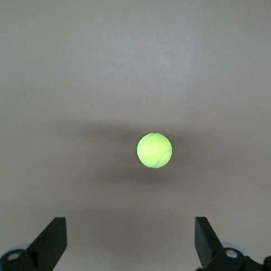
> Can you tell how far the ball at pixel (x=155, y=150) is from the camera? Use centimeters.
39.6 cm, roughly.
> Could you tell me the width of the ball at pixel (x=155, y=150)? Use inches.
2.6 in, roughly.
